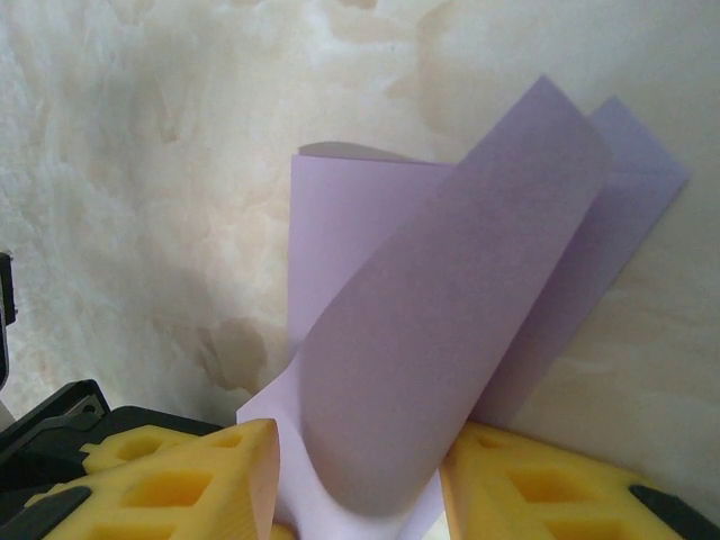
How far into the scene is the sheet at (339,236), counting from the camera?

Around 10.5 cm.

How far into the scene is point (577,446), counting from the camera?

Around 7.7 cm.

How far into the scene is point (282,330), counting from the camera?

Around 12.6 cm.

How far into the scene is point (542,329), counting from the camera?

Around 7.7 cm.

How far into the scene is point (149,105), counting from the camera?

Around 15.4 cm.

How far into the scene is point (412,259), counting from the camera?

Around 7.8 cm.

